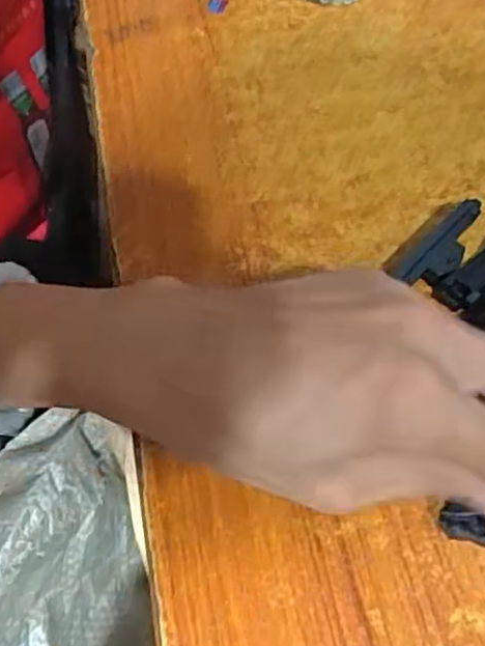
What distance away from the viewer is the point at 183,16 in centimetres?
39.0

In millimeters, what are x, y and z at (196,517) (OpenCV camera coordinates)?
(-16, 65, 244)

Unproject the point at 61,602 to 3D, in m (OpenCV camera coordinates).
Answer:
(-0.086, 0.131, 0.338)

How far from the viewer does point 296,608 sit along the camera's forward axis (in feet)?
0.755

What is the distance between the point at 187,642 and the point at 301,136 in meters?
0.230

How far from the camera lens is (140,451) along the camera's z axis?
0.842 ft

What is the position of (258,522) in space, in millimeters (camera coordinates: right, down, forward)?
(5, 66, 243)

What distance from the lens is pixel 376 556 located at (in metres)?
0.240

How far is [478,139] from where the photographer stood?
34.5 cm

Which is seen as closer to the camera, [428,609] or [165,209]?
[428,609]

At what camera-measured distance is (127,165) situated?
12.75 inches

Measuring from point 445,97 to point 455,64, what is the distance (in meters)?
0.030

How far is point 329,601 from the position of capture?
0.231 m

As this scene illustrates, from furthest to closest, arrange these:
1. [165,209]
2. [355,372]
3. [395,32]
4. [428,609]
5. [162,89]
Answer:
1. [395,32]
2. [162,89]
3. [165,209]
4. [428,609]
5. [355,372]

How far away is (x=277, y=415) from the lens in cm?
18.6

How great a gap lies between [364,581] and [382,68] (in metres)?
0.263

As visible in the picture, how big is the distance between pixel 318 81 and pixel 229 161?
0.078 meters

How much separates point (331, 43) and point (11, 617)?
0.332 metres

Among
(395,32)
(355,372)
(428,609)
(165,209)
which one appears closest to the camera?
(355,372)

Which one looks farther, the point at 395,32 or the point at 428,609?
the point at 395,32

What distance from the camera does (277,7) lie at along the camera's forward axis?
399 mm

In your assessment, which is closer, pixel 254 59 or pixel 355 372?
pixel 355 372

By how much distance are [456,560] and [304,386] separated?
0.098 m
